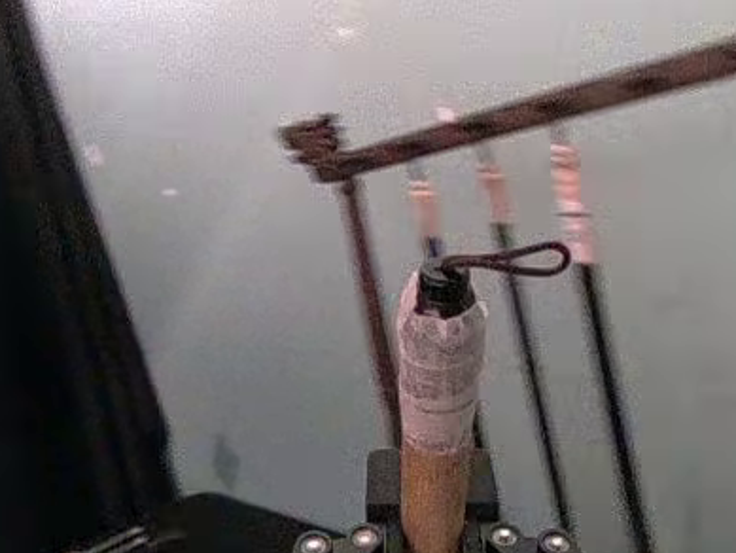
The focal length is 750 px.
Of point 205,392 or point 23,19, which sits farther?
point 23,19

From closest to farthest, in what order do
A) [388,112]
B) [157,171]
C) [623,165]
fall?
[623,165]
[388,112]
[157,171]

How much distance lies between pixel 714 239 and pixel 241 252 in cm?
47.9

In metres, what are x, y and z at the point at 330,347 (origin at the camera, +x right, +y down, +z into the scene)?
(-0.034, 0.064, 0.685)

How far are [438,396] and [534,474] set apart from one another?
45.3cm

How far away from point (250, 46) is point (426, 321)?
1.939 ft

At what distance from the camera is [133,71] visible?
0.820 metres

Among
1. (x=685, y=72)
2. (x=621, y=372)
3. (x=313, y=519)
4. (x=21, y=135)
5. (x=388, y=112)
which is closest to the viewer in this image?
(x=685, y=72)

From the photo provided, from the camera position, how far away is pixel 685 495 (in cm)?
44.7

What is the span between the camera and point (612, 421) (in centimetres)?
31.4

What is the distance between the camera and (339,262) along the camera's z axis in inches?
25.29

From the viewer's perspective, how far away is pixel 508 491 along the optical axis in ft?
1.847

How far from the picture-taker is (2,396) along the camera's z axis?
940 mm

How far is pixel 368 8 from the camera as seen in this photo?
1.748 feet

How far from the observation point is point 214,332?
843 millimetres

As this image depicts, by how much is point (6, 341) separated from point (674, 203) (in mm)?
832

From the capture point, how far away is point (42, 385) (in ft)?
3.172

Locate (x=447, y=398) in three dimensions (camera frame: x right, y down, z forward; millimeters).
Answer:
(12, 19, 117)

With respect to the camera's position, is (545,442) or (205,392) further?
(205,392)

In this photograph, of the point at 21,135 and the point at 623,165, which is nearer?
the point at 623,165

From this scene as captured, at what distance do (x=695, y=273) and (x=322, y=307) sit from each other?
0.352 m

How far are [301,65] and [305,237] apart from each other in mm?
152

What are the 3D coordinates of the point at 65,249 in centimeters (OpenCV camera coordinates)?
(-39.0, -3.6, 97.3)
